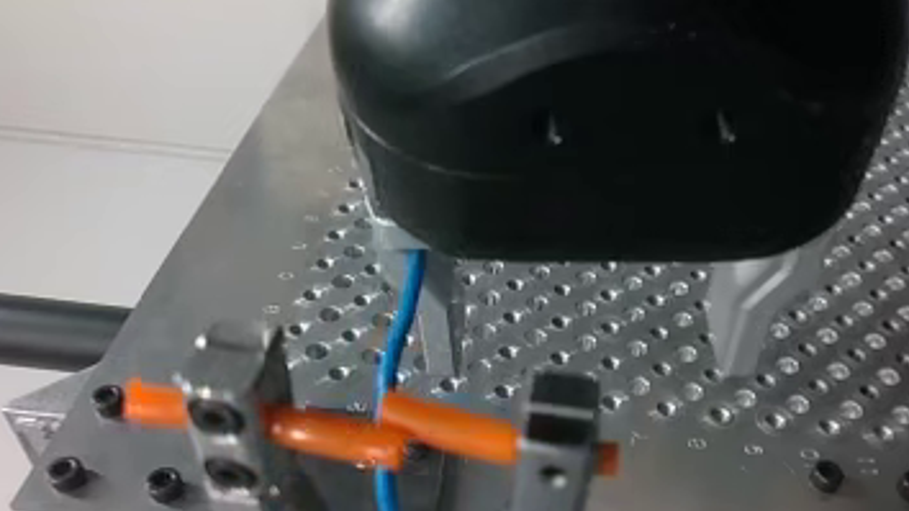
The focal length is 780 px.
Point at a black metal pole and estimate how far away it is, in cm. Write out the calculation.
Position in the image: (42, 335)
Endpoints: (46, 369), (53, 302)
Span in pixels = √((53 - 46)² + (369 - 302)²) = 67 px
Actual span ≈ 2.8 cm
Distance = focal length · actual span / span in pixels = 780 · 2.8 / 67 = 32.6 cm
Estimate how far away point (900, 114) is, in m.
0.485
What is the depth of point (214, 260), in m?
0.322
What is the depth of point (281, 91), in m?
0.430
